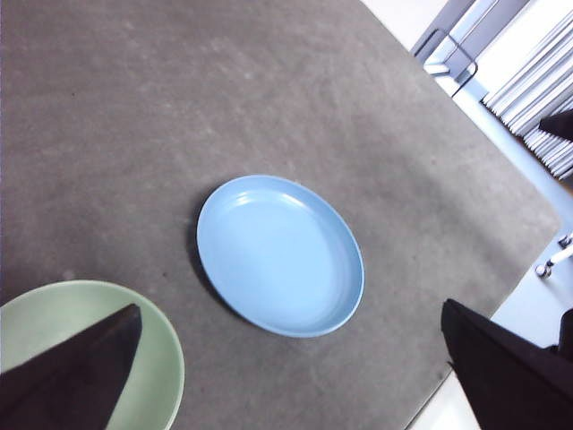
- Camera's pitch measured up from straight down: 45 degrees
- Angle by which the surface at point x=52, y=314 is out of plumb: 29 degrees
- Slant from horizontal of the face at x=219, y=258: 12 degrees
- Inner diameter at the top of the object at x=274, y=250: 19.0 centimetres
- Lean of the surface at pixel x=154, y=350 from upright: 38 degrees
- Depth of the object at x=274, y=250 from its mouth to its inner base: 1.9 centimetres
